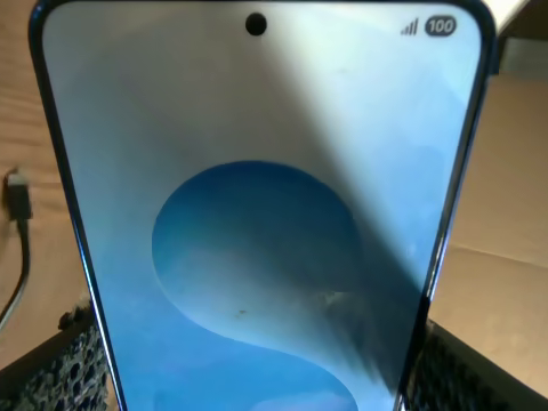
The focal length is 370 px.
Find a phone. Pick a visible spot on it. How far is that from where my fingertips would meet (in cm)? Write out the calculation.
Where the fingertips would meet: pixel (260, 337), depth ≈ 9.5 cm
Phone: pixel (263, 121), depth ≈ 6.8 cm
Forward = object depth - fingertip depth = 6.8 - 9.5 = -2.7 cm
Right of the fingertips ≈ 0.1 cm
Down from the fingertips ≈ -4.9 cm
Total distance = √(forward² + right² + down²) = √((-2.7)² + 0.1² + (-4.9)²) = 5.6 cm
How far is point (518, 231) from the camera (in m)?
0.836
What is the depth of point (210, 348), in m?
0.089
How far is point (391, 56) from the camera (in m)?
0.062
